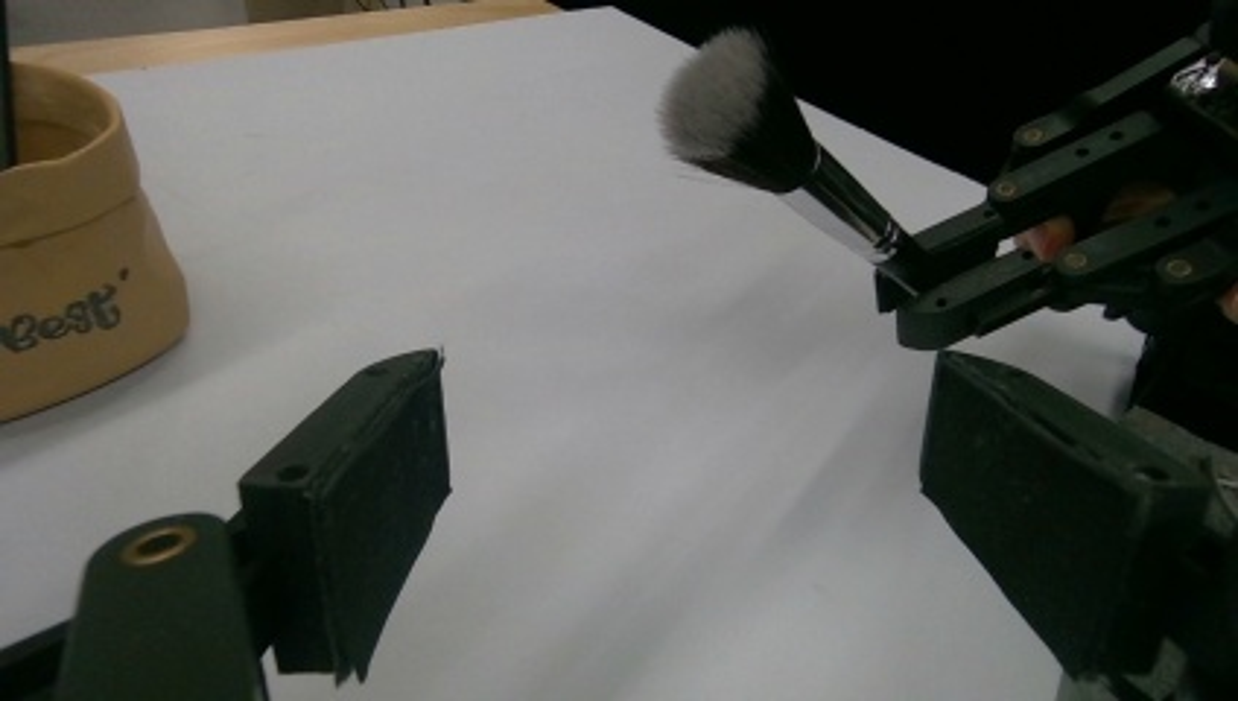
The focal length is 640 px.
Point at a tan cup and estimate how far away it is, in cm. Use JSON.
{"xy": [74, 264], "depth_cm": 17.3}
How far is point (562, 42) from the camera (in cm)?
51.2
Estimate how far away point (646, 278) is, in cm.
30.5
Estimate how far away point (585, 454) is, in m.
0.223
